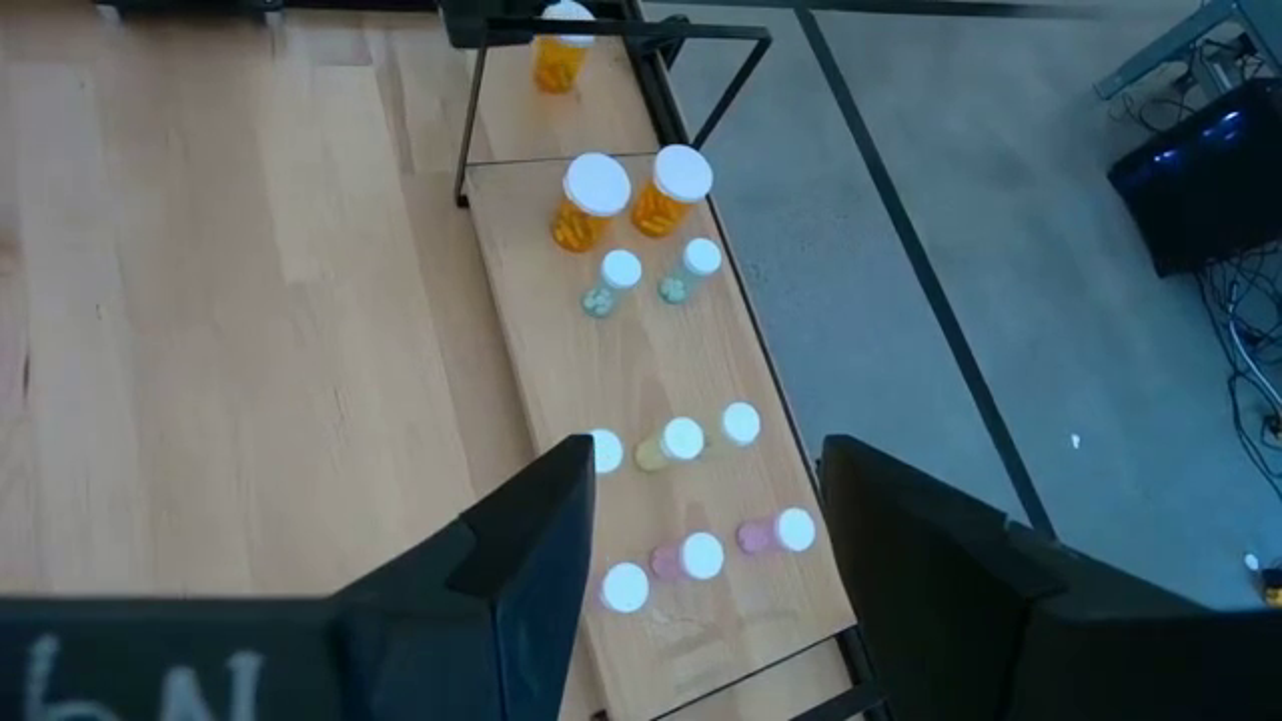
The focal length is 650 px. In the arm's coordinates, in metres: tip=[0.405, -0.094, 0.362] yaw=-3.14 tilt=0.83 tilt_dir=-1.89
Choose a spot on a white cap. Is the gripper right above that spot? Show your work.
White cap: at (597, 187)
Where the gripper would land: (471, 592)
Error right in the picture ≈ 0.045 m
Error up in the picture ≈ 0.252 m
Picture right, in the arm's axes = (cos(yaw), sin(yaw)) = (cos(-3.14), sin(-3.14)) = (-1.000, -0.002)
Picture up, in the arm's axes = (-sin(yaw), cos(yaw)) = (0.002, -1.000)
Move = error right × picture right + error up × picture up = 0.045 × (-1.000, -0.002) + 0.252 × (0.002, -1.000) = (-0.044, -0.252) m
New position = tip + move = (0.405, -0.094) + (-0.044, -0.252) = (0.361, -0.346) m
Distance to move = √((-0.044)² + (-0.252)²) = 0.256 m
Lined up (within 0.02 m)? 0.256 ≥ 0.02, so no
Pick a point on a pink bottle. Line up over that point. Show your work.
Pink bottle: at (786, 531)
Where the gripper would land: (471, 592)
Error right in the picture ≈ 0.179 m
Error up in the picture ≈ 0.034 m
Picture right, in the arm's axes = (cos(yaw), sin(yaw)) = (cos(-3.14), sin(-3.14)) = (-1.000, -0.002)
Picture up, in the arm's axes = (-sin(yaw), cos(yaw)) = (0.002, -1.000)
Move = error right × picture right + error up × picture up = 0.179 × (-1.000, -0.002) + 0.034 × (0.002, -1.000) = (-0.179, -0.034) m
New position = tip + move = (0.405, -0.094) + (-0.179, -0.034) = (0.226, -0.128) m
Distance to move = √((-0.179)² + (-0.034)²) = 0.182 m
Lined up already (within 0.02 m)? 0.182 ≥ 0.02, so no
